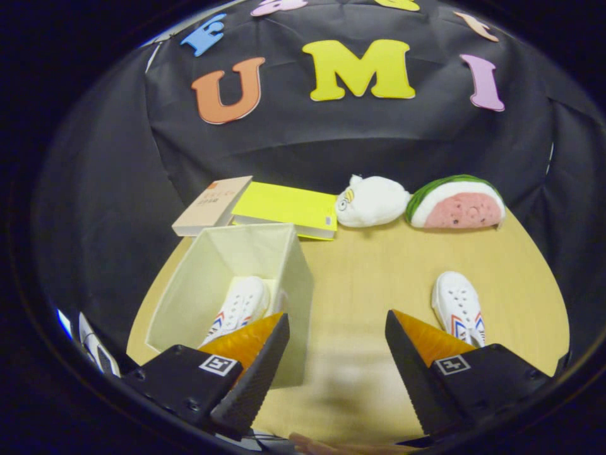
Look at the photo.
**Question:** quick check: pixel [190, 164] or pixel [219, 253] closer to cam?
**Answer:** Pixel [219, 253].

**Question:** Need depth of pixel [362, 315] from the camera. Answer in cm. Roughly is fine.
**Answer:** About 32 centimeters.

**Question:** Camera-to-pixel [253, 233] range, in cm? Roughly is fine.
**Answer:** About 35 centimeters.

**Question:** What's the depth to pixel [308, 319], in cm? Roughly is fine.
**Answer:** About 33 centimeters.

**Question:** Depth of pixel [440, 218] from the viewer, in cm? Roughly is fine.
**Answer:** About 41 centimeters.

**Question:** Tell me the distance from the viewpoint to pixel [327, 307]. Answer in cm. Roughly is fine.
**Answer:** About 35 centimeters.

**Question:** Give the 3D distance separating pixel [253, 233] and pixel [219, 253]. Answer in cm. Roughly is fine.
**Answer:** About 11 centimeters.

